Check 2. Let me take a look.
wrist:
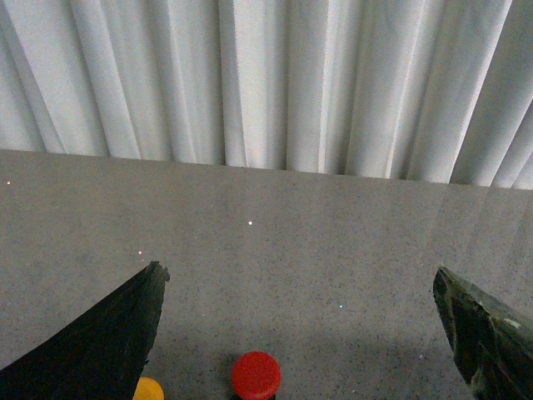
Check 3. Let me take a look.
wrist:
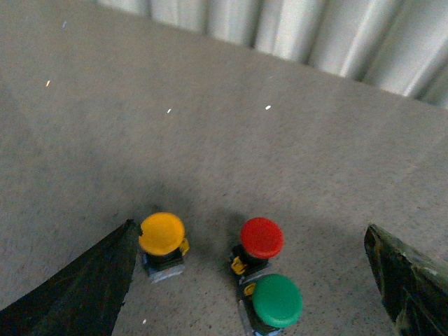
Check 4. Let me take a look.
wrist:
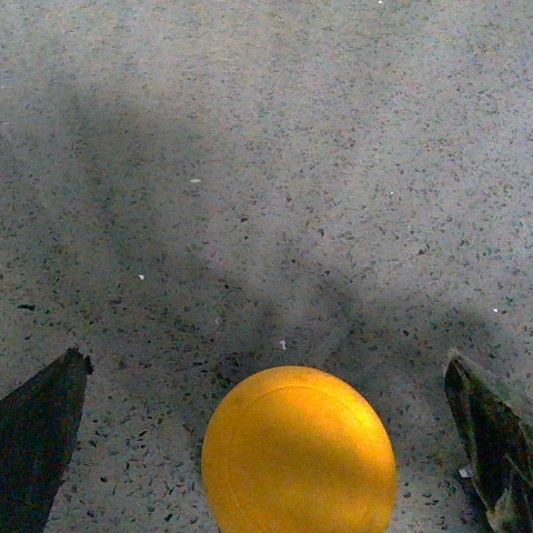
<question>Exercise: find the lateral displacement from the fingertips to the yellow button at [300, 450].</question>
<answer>0.006 m right.</answer>
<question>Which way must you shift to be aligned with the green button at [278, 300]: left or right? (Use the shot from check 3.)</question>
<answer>Right.</answer>
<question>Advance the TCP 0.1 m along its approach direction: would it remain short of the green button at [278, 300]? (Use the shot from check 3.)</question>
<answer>Nope.</answer>
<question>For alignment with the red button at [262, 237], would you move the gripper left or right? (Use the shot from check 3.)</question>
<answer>Right.</answer>
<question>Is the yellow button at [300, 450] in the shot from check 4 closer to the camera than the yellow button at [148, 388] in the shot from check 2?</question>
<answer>Yep.</answer>
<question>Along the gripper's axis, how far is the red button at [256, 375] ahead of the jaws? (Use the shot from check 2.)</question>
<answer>0.068 m.</answer>
